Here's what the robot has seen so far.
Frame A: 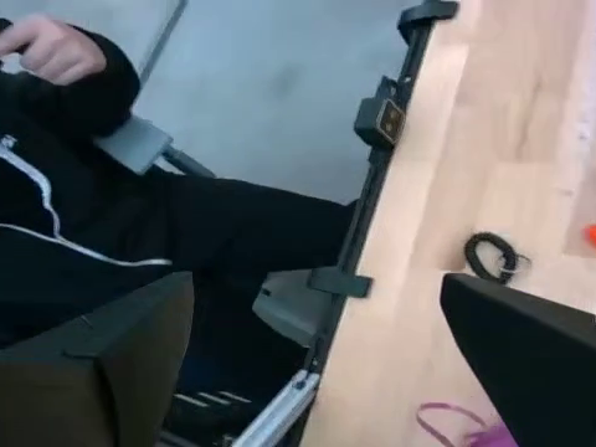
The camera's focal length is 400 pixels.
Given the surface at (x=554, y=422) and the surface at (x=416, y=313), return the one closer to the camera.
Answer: It looks like the surface at (x=554, y=422) is nearer.
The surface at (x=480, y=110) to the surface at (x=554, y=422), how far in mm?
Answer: Estimated: 397 mm.
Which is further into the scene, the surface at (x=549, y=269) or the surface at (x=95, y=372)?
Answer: The surface at (x=549, y=269) is further.
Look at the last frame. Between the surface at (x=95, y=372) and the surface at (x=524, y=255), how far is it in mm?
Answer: About 364 mm, straight-line.
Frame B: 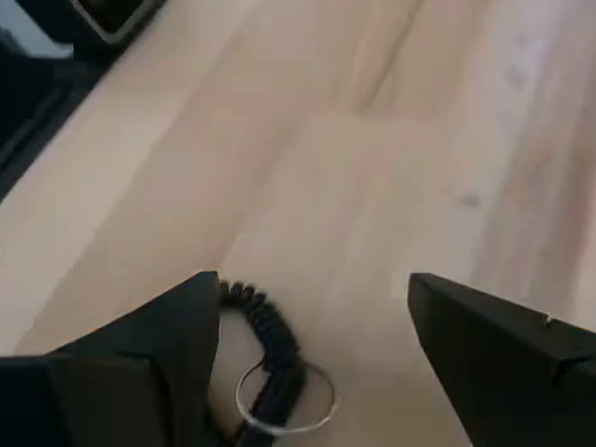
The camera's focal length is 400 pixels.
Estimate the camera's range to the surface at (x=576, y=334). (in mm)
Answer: Estimated at 72 mm.
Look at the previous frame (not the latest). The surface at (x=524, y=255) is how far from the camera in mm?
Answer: Close to 354 mm.
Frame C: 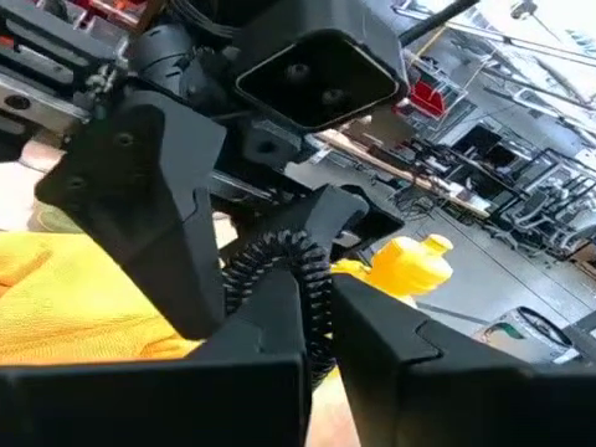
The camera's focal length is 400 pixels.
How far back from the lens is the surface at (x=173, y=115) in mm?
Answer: Approximately 125 mm.
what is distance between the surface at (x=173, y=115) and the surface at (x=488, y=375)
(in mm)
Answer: The distance is about 110 mm.
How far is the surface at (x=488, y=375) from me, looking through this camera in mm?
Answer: I'd say 45 mm.
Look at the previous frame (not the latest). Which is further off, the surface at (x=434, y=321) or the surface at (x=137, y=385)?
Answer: The surface at (x=434, y=321).
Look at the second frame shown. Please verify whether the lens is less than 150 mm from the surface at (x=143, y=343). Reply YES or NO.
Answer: YES
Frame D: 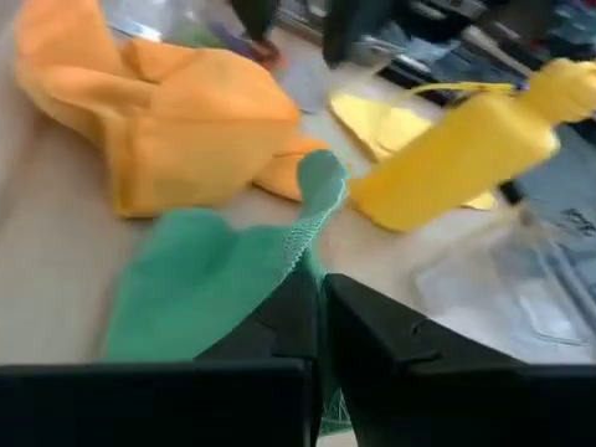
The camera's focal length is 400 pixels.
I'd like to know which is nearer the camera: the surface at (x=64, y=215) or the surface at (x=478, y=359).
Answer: The surface at (x=478, y=359), it seems.
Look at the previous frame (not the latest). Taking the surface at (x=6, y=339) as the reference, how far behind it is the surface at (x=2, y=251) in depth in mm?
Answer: I'd say 49 mm.
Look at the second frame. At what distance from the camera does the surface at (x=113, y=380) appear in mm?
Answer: It's roughly 52 mm from the lens.
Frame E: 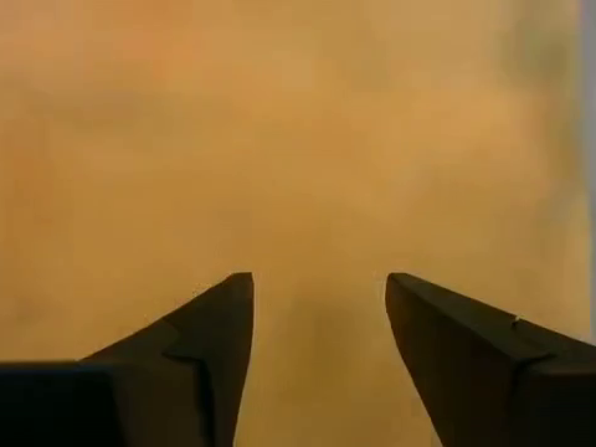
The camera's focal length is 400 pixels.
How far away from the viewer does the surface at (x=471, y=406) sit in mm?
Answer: Close to 70 mm.
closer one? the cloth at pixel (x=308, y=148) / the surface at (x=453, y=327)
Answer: I'd say the surface at (x=453, y=327).
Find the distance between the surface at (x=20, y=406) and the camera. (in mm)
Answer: Roughly 33 mm from the viewpoint.
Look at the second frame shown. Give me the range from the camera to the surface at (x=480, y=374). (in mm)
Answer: I'd say 82 mm.
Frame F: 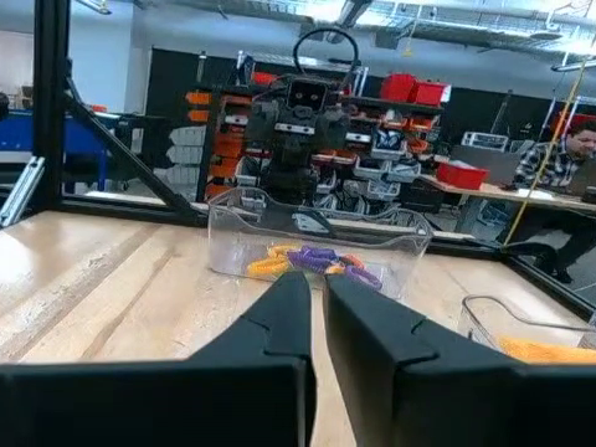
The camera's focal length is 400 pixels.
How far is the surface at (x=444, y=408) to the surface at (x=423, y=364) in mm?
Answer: Around 9 mm, point to point.
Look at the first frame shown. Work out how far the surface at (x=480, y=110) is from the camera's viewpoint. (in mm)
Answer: Around 420 mm.
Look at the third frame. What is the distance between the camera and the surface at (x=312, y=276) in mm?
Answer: The camera is 103 mm from the surface at (x=312, y=276).
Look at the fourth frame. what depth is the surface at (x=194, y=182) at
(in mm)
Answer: Roughly 262 mm.
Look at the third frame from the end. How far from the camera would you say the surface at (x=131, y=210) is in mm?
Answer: It's roughly 240 mm from the lens.
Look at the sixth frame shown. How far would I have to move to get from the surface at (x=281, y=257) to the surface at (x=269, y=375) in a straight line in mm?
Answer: About 445 mm, straight-line.
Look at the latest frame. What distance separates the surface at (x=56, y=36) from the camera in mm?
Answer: The surface at (x=56, y=36) sits about 560 mm away.
